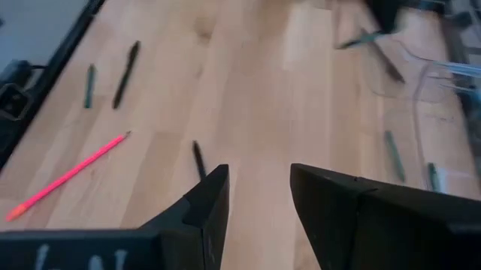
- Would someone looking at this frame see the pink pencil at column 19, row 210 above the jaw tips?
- No
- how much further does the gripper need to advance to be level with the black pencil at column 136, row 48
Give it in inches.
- 15 inches
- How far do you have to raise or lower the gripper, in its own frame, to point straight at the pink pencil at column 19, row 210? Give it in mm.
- Down by 151 millimetres
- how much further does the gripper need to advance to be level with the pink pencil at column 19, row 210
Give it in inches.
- 7 inches
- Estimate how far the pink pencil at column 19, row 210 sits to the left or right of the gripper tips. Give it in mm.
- Left by 305 millimetres
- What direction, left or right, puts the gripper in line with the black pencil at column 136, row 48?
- Left
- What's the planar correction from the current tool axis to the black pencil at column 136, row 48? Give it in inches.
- Left by 8 inches / up by 2 inches
